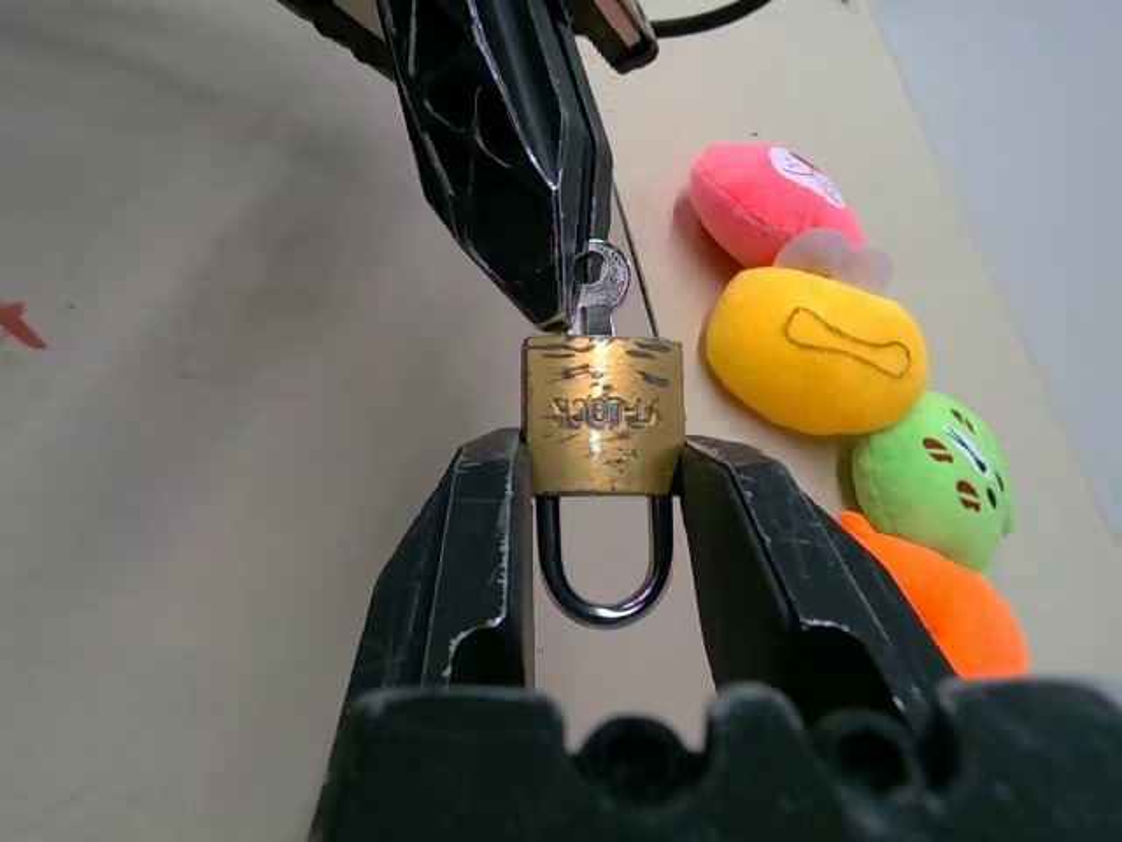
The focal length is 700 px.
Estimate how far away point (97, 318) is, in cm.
17.8
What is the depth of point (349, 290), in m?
0.23
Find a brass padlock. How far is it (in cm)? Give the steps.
Location: (602, 395)
Endpoints: (523, 415), (684, 415)
Apparent span = 684 - 523 = 161 px
Actual span ~ 2.7 cm
Distance from the camera = focal length * actual span / apparent span = 700 * 2.7 / 161 = 11.7 cm
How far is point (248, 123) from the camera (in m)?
0.23
